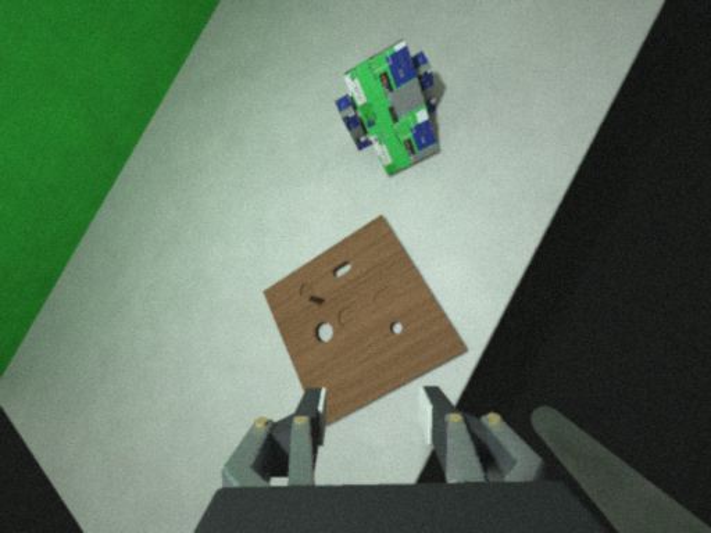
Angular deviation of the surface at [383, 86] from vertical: 33°
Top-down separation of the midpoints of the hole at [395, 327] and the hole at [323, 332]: 9.8 centimeters
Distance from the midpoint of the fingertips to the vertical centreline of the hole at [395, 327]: 5.0 centimeters
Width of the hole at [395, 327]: 1.5 centimeters
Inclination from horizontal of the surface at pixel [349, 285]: 0°
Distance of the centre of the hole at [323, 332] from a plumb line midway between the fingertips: 13.1 centimeters
